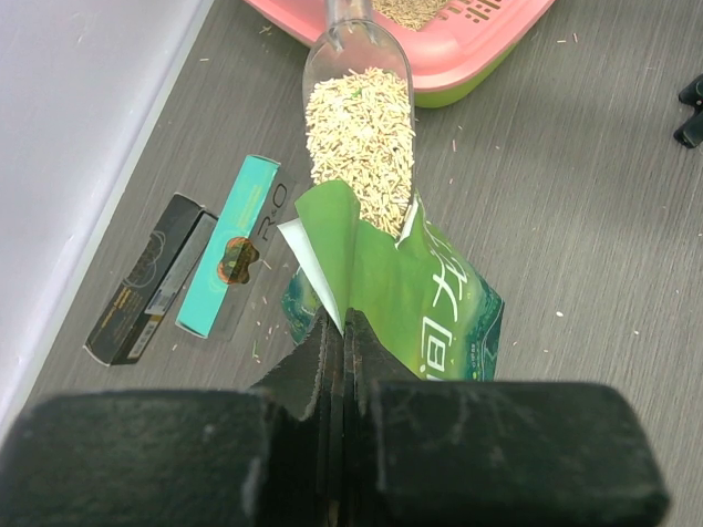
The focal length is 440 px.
The depth of the bag at pixel x=428, y=297 is twenty-three centimetres.
Relative to the camera, pixel x=391, y=332 sits at a depth of twenty centimetres.
The depth at pixel x=474, y=322 is twenty-seven centimetres.
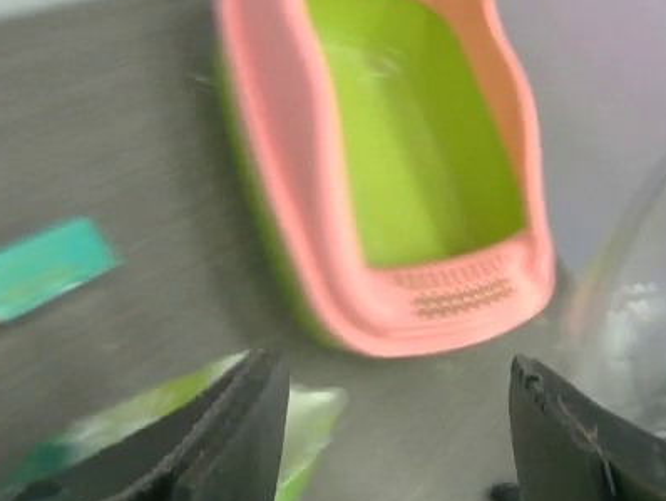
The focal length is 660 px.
The depth of the litter box at pixel x=399, y=133 is seventy centimetres.
Relative to the camera, pixel x=29, y=402 sits at a depth of forty-five centimetres.
The depth at pixel x=241, y=396 is twelve centimetres.
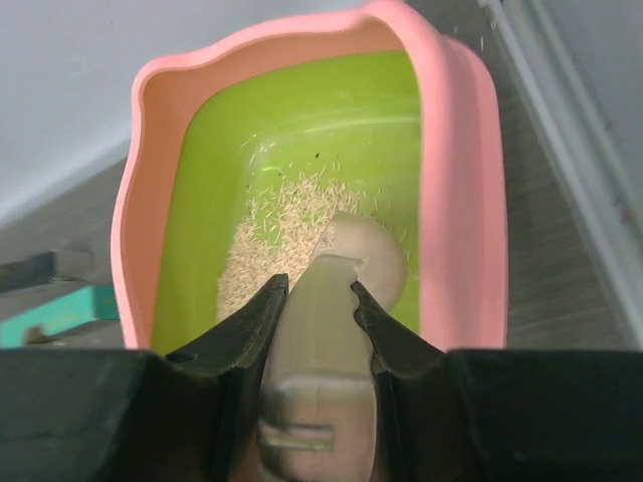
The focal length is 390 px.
The depth of pixel x=80, y=274 is fifty centimetres.
Relative to the camera, pixel x=201, y=236 sits at a depth of thirty-nine centimetres.
The depth at pixel x=209, y=253 is thirty-nine centimetres.
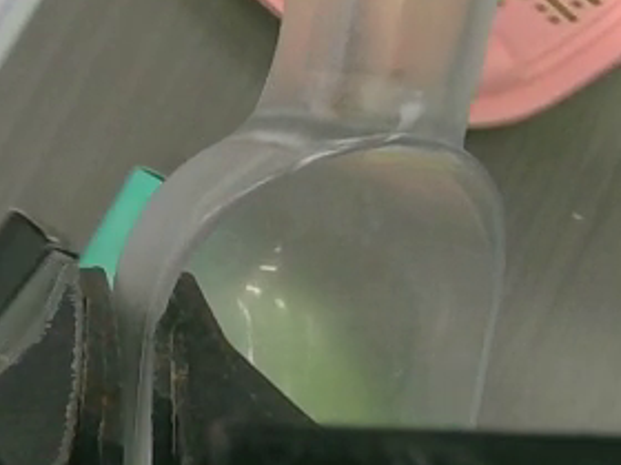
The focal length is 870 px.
The depth of pixel x=105, y=156 is fifty-nine centimetres.
Relative to the camera, pixel x=21, y=255 sits at a depth of fifty-three centimetres.
The depth at pixel x=109, y=377 is ten centimetres.
